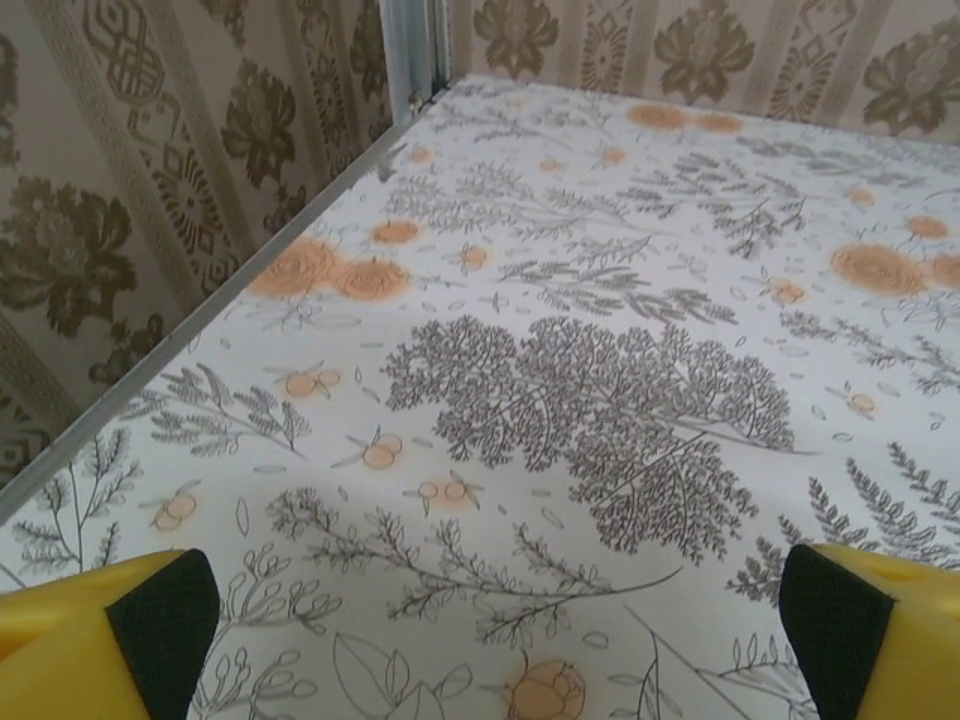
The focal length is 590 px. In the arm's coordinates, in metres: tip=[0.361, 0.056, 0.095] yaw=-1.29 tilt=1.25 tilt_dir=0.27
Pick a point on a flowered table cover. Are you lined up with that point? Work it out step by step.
Flowered table cover: pixel (498, 456)
Going straight down, the gripper lands at: (490, 717)
Error right in the picture: about 0.003 m
Error up in the picture: about 0.080 m
Picture right, in the arm's axes = (cos(yaw), sin(yaw)) = (cos(-1.29), sin(-1.29)) = (0.277, -0.961)
Picture up, in the arm's axes = (-sin(yaw), cos(yaw)) = (0.961, 0.277)
Move = error right * picture right + error up * picture up = 0.003 * (0.277, -0.961) + 0.080 * (0.961, 0.277) = (0.078, 0.019) m
New position = tip + move = (0.361, 0.056) + (0.078, 0.019) = (0.439, 0.075) m
Length of the move = sqrt(0.078^2 + 0.019^2) = 0.080 m
Lined up (within 0.02 m)? 0.080 >= 0.02, so no
